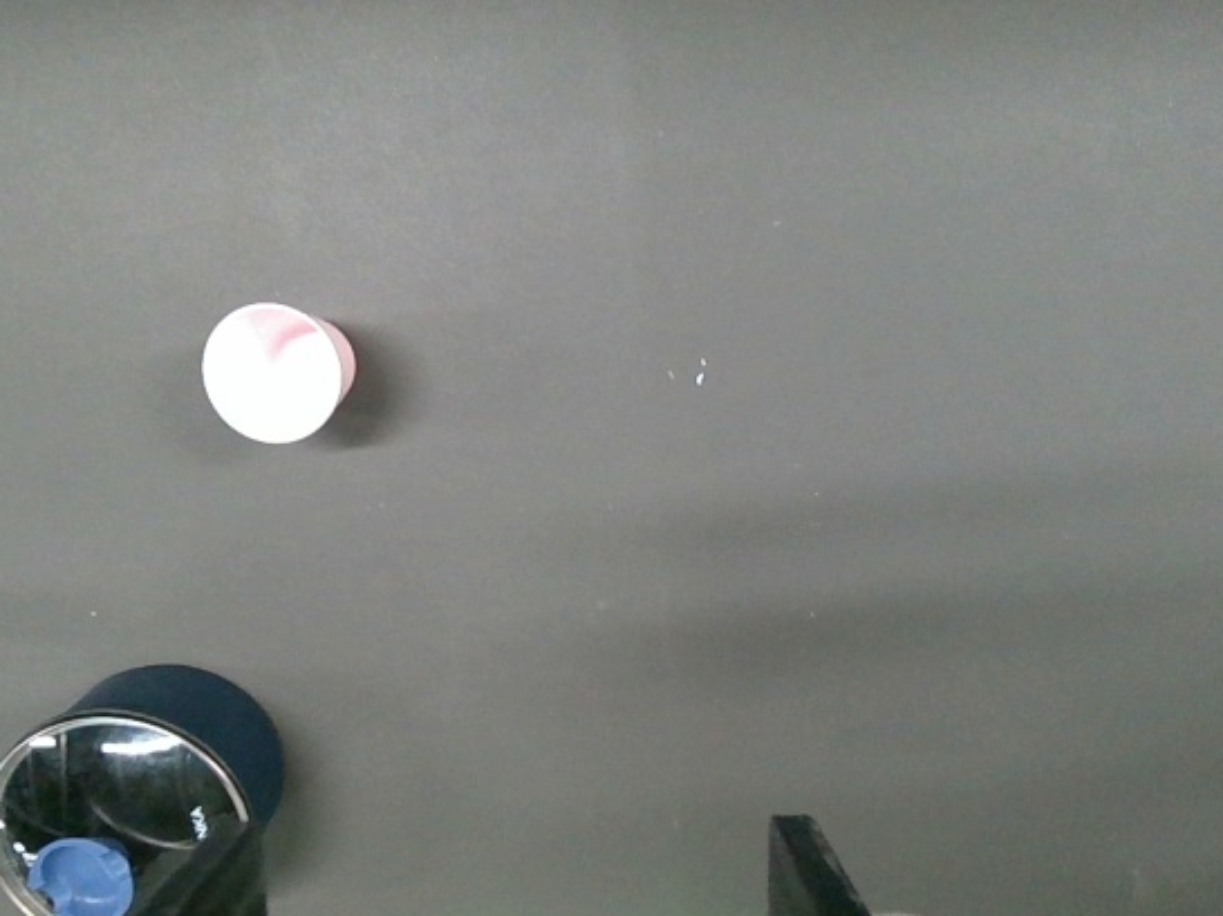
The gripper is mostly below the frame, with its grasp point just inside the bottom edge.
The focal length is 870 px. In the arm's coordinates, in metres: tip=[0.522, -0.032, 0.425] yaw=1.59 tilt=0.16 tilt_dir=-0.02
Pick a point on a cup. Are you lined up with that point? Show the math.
Cup: at (276, 368)
Spot straight below the gripper: (561, 482)
Gap right in the picture ≈ -0.160 m
Gap up in the picture ≈ 0.082 m
Picture right, in the arm's axes = (cos(yaw), sin(yaw)) = (cos(1.59), sin(1.59)) = (-0.019, 1.000)
Picture up, in the arm's axes = (-sin(yaw), cos(yaw)) = (-1.000, -0.019)
Move = gap right × picture right + gap up × picture up = -0.160 × (-0.019, 1.000) + 0.082 × (-1.000, -0.019) = (-0.079, -0.162) m
Target = tip + move = (0.522, -0.032) + (-0.079, -0.162) = (0.443, -0.194) m
Distance to move = √((-0.079)² + (-0.162)²) = 0.180 m
Lined up (within 0.02 m)? 0.180 ≥ 0.02, so no
